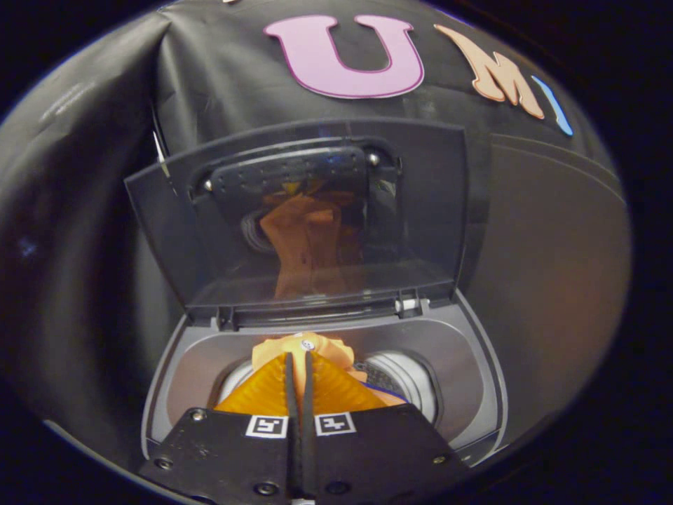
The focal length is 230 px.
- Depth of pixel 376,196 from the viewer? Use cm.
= 19.1
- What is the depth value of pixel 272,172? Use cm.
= 16.5
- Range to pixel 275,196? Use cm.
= 17.8
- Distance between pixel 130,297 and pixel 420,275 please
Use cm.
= 40.0
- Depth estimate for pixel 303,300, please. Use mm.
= 248
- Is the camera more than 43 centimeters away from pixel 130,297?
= No.
